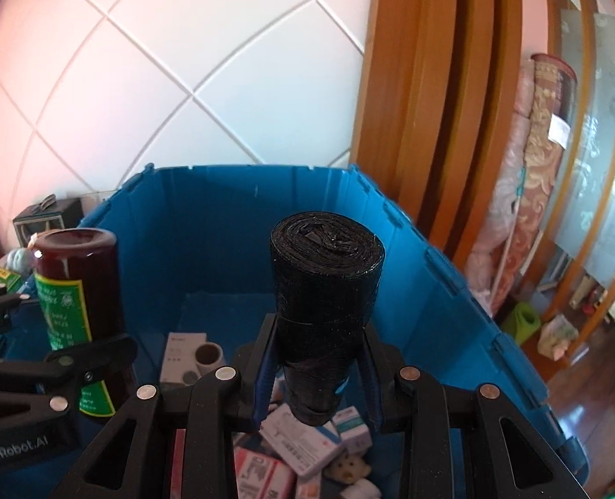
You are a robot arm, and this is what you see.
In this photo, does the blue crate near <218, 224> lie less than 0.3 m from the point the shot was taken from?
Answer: No
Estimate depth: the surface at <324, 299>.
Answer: 0.080 m
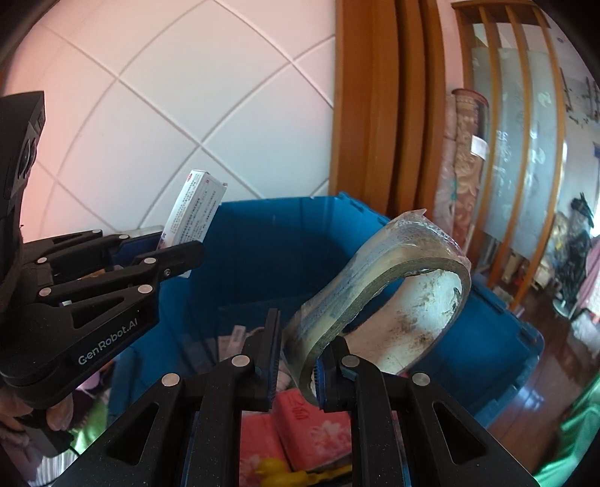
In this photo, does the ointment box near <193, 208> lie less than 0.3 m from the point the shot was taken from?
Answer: Yes
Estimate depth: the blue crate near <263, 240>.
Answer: 0.576 m
